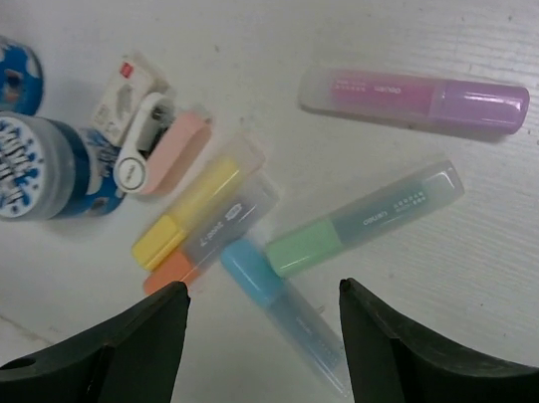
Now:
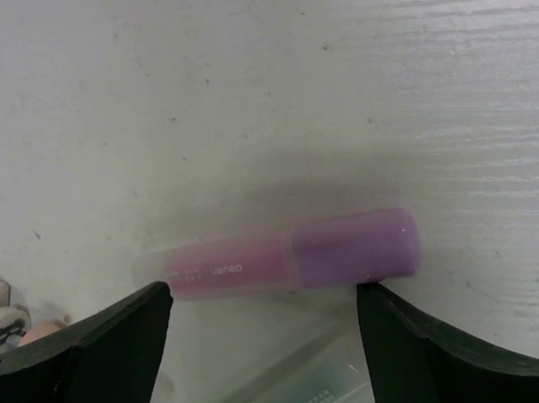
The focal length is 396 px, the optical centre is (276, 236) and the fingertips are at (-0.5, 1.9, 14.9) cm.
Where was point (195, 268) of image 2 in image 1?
[363, 82]
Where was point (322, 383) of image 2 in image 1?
[420, 187]
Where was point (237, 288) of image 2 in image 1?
[385, 108]
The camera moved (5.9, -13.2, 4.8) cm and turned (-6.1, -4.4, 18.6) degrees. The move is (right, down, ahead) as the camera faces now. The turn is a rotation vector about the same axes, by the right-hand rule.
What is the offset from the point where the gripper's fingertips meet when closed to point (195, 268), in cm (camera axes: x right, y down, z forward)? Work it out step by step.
In image 1: (363, 82)
Lens distortion: small
Without the rotation = (363, 82) rotated by (6.1, 4.4, -18.6) degrees = (335, 2)
Disparity in y = 2 - 268 = -266 px
Pixels from centre = 2 - 236 = -234 px
Depth = (focal length * move down - pixels from centre * move ahead) / disparity = (396 * (-13.2) - (-234) * 4.8) / (-266) = (-5227.2 - (-1123.2)) / (-266) = -4104 / (-266) = 15.4 cm
Right of the camera = (x - centre x) * depth / focal length = (195 - 276) * 15.4 / 396 = -3.2 cm
Down from the camera = (y - centre y) * depth / focal length = (268 - 236) * 15.4 / 396 = 1.2 cm
From the fingertips = (right, down, depth) - fingertips = (-3.2, 1.2, 15.4) - (-0.5, 1.9, 14.9) = (-2.7, -0.7, 0.5) cm
Is that point where the fingertips would close? maybe
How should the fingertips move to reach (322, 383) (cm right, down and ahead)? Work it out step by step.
In image 1: (420, 187)
Lens distortion: small
Without the rotation = (420, 187) rotated by (6.1, 4.4, -18.6) degrees = (427, 91)
Disparity in y = 91 - 383 = -292 px
Pixels from centre = 91 - 236 = -145 px
Depth = (focal length * move down - pixels from centre * move ahead) / disparity = (396 * (-13.2) - (-145) * 4.8) / (-292) = (-5227.2 - (-696)) / (-292) = -4531.2 / (-292) = 15.5 cm
Right of the camera = (x - centre x) * depth / focal length = (322 - 276) * 15.5 / 396 = 1.8 cm
Down from the camera = (y - centre y) * depth / focal length = (383 - 236) * 15.5 / 396 = 5.8 cm
From the fingertips = (right, down, depth) - fingertips = (1.8, 5.8, 15.5) - (-0.5, 1.9, 14.9) = (2.3, 3.9, 0.6) cm
Is that point where the fingertips would close? no
